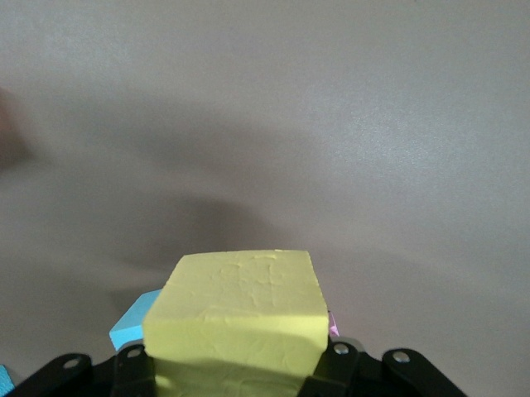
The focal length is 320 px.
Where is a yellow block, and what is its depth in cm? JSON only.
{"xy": [234, 326], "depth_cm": 10.7}
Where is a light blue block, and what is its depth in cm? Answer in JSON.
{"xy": [127, 331], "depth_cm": 22.9}
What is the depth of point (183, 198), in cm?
26.7
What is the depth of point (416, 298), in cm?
27.1
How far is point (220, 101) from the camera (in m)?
0.249
